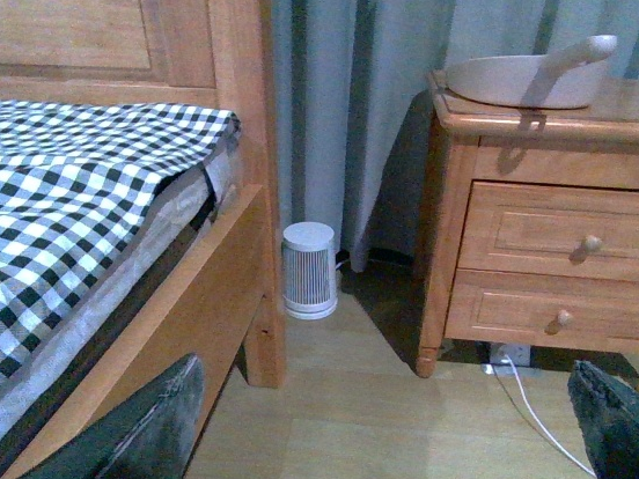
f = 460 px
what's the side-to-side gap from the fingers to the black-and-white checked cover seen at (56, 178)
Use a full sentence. Taken left-right from the claw, the black-and-white checked cover seen at (56, 178) is located 23.4 centimeters left.
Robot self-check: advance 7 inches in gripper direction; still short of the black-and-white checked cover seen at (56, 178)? yes
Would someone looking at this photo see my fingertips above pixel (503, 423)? Yes.
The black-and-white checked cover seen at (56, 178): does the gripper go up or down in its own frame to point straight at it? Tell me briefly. Shift down.
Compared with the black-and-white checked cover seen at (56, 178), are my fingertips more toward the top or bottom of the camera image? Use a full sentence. The fingertips are nearer the bottom of the camera image than the black-and-white checked cover seen at (56, 178).
